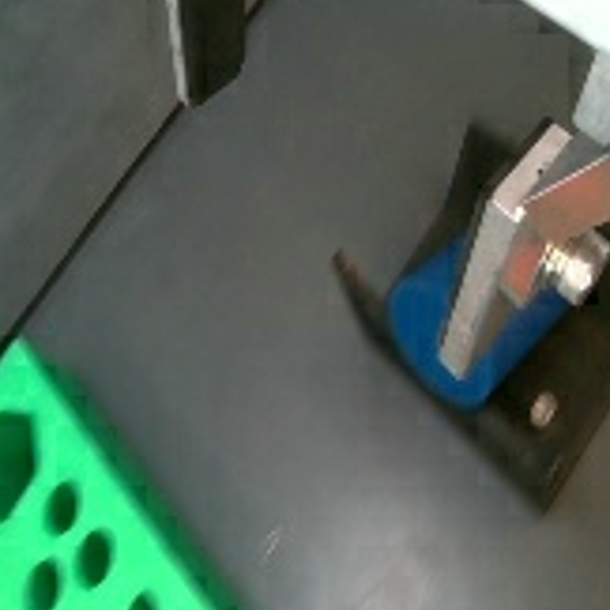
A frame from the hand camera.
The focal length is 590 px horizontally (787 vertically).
Can you tell how far the surface at (329, 329) is from the camera? Round it.
36cm.

Taking depth into account, what's the distance between the surface at (13, 370) and the surface at (401, 257)? Round it.
24cm.

Which is nearer in depth, the surface at (103, 160) or the surface at (13, 370)?
The surface at (13, 370).

Which has the lower depth value, the surface at (156, 472) or the surface at (99, 521)?
The surface at (99, 521).

Give me the direct distance from the surface at (393, 167) to the surface at (103, 160). Round it.
21cm.

distance from camera to the surface at (393, 167)? Round it.
38cm.

